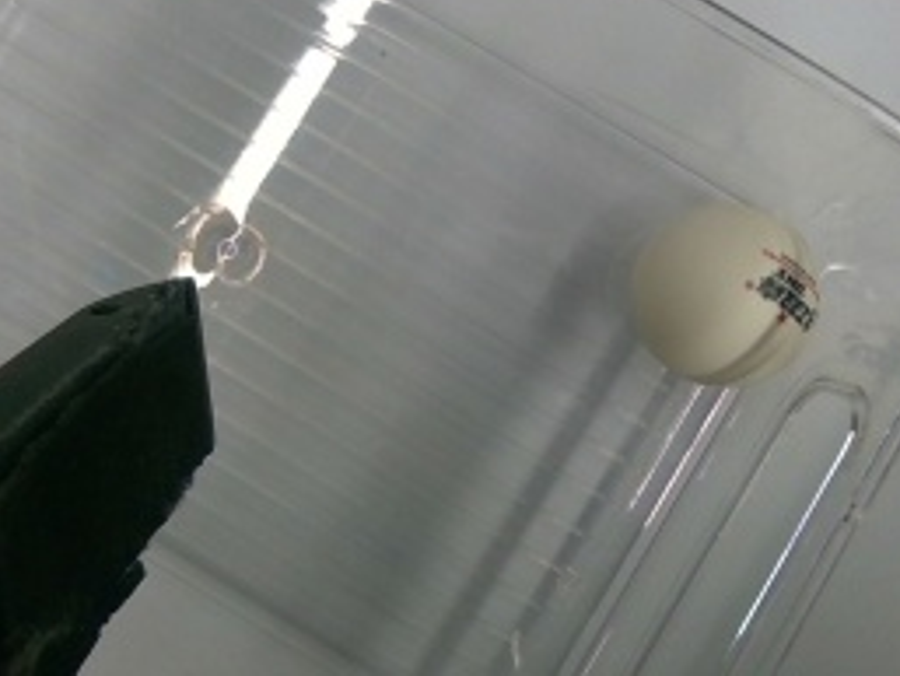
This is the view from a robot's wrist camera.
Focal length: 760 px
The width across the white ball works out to 1.5 inches.
